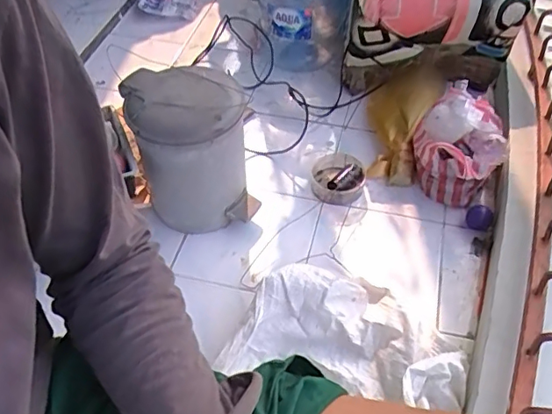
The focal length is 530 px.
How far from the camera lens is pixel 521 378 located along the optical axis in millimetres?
898

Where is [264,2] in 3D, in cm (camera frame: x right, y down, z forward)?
(-3.4, -61.2, 159.2)

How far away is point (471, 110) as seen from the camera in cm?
126.1

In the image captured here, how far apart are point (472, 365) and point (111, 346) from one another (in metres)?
0.861

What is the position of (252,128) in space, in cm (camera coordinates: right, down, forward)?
(-7.4, -24.6, 167.1)

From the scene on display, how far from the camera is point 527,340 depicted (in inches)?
36.33

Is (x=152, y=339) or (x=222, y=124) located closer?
(x=152, y=339)

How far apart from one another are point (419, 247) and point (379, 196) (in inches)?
6.68

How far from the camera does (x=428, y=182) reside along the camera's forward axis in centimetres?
133.4

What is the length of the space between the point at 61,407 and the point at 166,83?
86.9 cm

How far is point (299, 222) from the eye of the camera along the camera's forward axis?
1.299 m

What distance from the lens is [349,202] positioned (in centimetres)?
133.3

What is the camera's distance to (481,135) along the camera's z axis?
1.236 m

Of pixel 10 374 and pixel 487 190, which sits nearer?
pixel 10 374

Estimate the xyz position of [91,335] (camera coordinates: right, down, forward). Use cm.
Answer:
(-13.6, 9.5, 39.3)

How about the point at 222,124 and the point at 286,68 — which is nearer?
the point at 222,124

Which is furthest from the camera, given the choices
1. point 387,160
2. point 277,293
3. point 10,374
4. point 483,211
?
point 387,160

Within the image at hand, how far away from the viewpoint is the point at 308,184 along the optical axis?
53.95 inches

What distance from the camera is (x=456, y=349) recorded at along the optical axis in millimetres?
1043

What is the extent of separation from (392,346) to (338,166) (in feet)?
1.852

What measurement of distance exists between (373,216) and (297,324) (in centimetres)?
39.8

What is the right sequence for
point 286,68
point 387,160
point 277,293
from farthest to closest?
point 286,68
point 387,160
point 277,293

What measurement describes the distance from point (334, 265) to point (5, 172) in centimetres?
100.6
